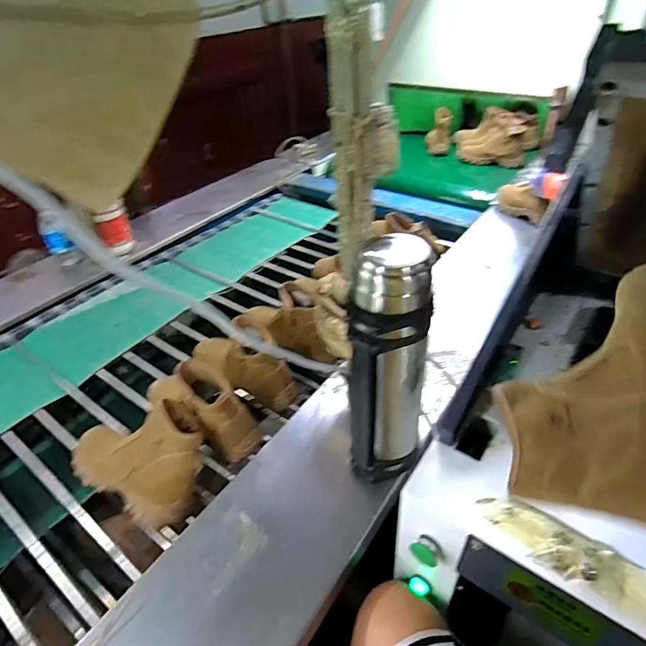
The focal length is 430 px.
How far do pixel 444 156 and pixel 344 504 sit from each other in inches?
66.20

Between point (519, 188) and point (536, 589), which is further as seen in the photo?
point (519, 188)

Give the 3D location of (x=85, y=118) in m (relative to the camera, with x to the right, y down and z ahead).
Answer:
(-0.162, -0.140, 0.300)

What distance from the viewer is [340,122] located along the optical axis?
580mm

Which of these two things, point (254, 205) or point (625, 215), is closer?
point (625, 215)

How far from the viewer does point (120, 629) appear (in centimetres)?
57.9

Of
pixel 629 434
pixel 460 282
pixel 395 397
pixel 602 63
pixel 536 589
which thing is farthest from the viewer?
pixel 460 282

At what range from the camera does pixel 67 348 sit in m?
1.092

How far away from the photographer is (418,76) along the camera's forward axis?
2046mm

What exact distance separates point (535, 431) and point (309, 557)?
402mm

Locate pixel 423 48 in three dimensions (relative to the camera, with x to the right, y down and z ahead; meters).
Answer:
(0.466, -1.265, 1.964)

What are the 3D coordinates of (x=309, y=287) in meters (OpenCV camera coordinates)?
(-0.027, -0.078, 0.933)

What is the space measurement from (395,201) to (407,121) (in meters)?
0.885

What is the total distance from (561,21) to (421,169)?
72.7 centimetres

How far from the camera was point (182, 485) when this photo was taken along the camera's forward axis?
717 millimetres

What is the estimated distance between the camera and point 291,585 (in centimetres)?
60.2

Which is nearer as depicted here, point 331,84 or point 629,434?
point 629,434

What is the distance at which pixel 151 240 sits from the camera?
4.719 feet

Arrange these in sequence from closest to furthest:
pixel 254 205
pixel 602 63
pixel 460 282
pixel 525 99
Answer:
pixel 602 63 → pixel 460 282 → pixel 254 205 → pixel 525 99

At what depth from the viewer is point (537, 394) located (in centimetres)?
40.2

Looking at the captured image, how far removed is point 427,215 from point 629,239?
0.836 meters

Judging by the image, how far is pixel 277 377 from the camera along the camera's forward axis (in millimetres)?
837

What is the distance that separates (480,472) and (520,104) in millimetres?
1888
